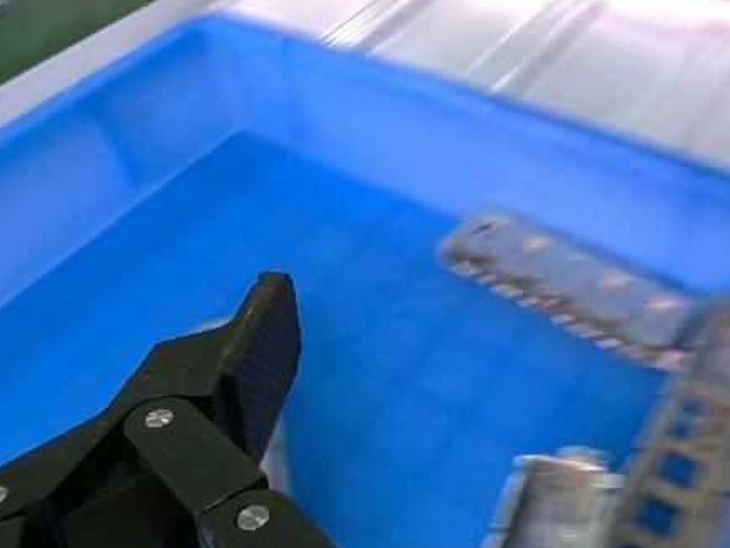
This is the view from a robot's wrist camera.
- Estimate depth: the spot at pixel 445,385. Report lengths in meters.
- About 0.31 meters from the camera.
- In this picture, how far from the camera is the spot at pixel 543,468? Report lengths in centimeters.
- Estimated at 26 centimeters.
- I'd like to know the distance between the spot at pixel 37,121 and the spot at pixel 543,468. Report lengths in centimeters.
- I'd say 28 centimeters.
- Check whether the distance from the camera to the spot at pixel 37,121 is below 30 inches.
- yes
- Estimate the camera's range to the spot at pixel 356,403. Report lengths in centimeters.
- Approximately 31 centimeters.
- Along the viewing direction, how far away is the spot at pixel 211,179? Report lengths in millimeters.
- Depth: 430 millimeters.
